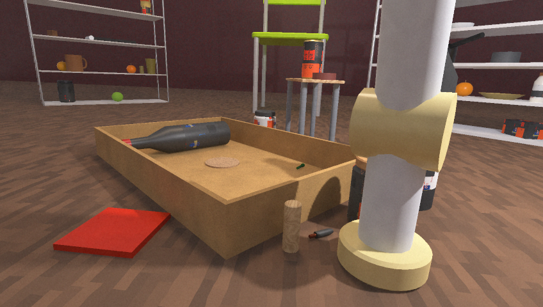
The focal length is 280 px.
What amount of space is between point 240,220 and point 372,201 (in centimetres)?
16.0

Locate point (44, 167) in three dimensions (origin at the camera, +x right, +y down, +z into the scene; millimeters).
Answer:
(-523, 32, 655)

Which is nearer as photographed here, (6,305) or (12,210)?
(6,305)

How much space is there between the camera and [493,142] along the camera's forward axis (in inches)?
44.38

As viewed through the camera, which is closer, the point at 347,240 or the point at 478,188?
the point at 347,240

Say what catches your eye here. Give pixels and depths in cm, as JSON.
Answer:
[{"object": "cylinder", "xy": [291, 226], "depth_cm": 36.1}, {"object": "coaster", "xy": [222, 162], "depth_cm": 71.7}, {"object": "tile", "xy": [114, 233], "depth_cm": 38.7}, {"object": "can", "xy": [312, 57], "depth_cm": 92.5}]

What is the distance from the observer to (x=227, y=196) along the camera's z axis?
53.3 cm

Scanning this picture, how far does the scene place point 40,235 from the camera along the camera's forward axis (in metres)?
0.390

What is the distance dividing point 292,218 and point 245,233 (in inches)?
2.54

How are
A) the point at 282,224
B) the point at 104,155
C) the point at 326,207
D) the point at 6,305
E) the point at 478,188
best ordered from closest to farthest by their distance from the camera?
the point at 6,305 < the point at 282,224 < the point at 326,207 < the point at 478,188 < the point at 104,155

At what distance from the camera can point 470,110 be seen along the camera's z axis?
7.900 feet

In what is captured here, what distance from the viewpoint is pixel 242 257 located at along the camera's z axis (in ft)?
1.182

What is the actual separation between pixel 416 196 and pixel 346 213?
190mm

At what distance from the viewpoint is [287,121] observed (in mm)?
1042

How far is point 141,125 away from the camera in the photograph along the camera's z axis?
82.4 centimetres

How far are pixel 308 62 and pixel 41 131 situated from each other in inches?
38.31

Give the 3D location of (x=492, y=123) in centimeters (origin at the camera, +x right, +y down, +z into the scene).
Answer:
(130.4, -17.6, 167.7)

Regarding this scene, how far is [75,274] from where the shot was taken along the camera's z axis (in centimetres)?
31.9
